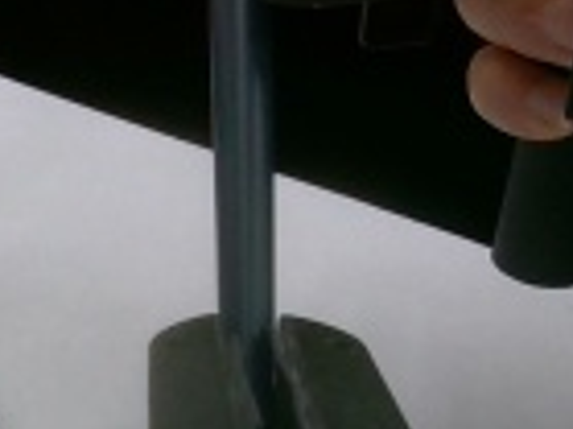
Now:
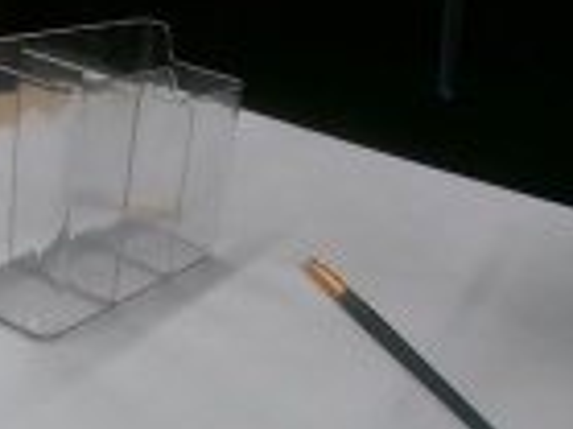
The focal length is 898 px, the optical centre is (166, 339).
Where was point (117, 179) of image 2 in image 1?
out of view
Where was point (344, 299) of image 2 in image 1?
out of view
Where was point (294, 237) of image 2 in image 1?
out of view
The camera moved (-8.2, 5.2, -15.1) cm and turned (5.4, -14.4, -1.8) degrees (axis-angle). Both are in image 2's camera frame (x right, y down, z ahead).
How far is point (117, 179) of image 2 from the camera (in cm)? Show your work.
In image 1: out of view, so can't triangulate
Depth ~ 34.1 cm
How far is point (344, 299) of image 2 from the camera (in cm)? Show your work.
In image 1: out of view, so can't triangulate
Depth ~ 40.7 cm
